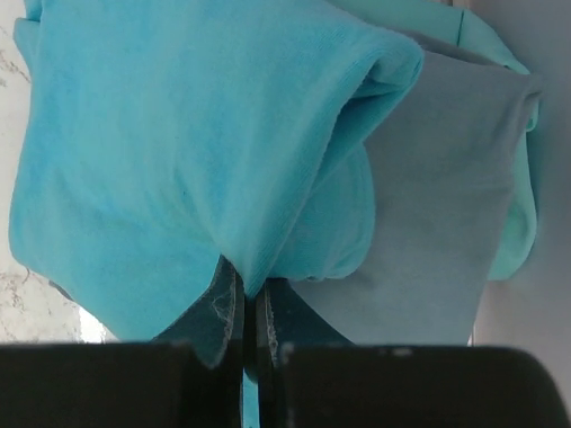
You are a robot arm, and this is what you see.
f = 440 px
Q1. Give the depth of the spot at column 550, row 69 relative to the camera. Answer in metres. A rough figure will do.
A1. 0.24 m.

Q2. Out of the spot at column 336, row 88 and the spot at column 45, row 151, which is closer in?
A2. The spot at column 336, row 88.

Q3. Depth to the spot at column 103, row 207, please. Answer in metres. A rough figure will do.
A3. 0.20 m.

